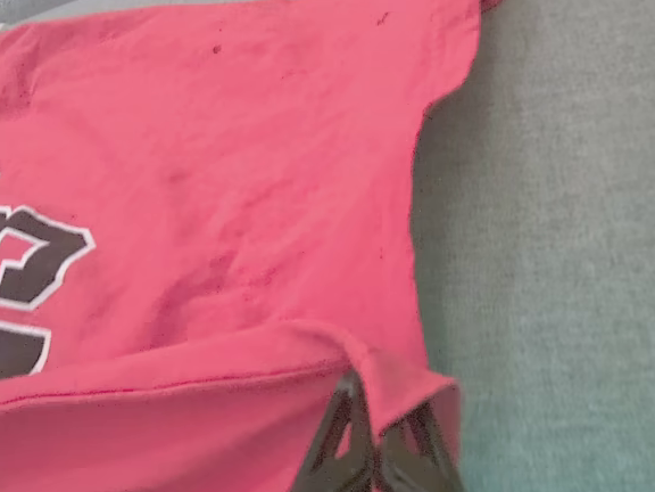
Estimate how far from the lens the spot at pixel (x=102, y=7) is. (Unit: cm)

36.6

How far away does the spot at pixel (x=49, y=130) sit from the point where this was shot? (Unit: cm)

27.2

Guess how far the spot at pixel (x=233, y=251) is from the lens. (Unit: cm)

19.3

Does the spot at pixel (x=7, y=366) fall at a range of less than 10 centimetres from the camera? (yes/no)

No

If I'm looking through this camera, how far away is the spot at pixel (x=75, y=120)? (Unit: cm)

26.7

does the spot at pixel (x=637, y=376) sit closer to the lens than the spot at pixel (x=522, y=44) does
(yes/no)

Yes

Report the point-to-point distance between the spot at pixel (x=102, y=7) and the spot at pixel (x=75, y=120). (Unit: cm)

13.2

